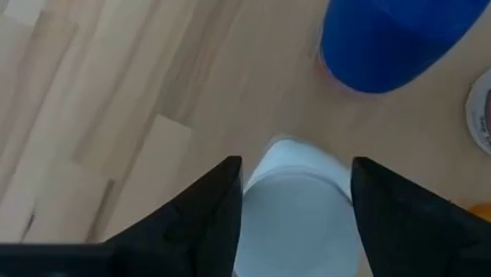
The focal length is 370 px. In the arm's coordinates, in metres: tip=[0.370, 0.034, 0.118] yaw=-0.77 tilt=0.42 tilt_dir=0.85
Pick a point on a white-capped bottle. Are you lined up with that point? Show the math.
White-capped bottle: at (295, 237)
Where the gripper would land: (302, 178)
Gap right in the image ≈ -0.002 m
Gap up in the image ≈ -0.018 m
Image right, in the arm's axes = (cos(yaw), sin(yaw)) = (cos(-0.77), sin(-0.77)) = (0.718, -0.696)
Image up, in the arm's axes = (-sin(yaw), cos(yaw)) = (0.696, 0.718)
Move = gap right × image right + gap up × image up = -0.002 × (0.718, -0.696) + (-0.018) × (0.696, 0.718) = (-0.014, -0.012) m
Target = tip + move = (0.370, 0.034) + (-0.014, -0.012) = (0.356, 0.022) m
Length of the move = √((-0.014)² + (-0.012)²) = 0.018 m
Lined up (within 0.02 m)? 0.018 < 0.02, so yes
